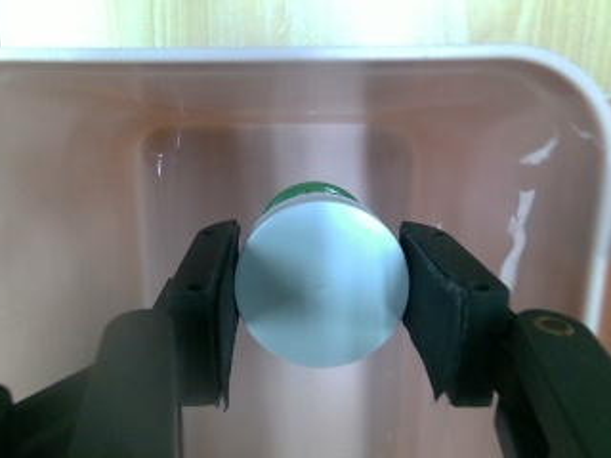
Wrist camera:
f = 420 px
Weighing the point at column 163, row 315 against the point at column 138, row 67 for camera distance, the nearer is the point at column 163, row 315.
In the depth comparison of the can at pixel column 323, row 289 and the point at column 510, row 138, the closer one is the can at pixel column 323, row 289.
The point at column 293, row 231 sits 8.7 centimeters from the camera.
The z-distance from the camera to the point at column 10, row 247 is 11.8 centimeters.
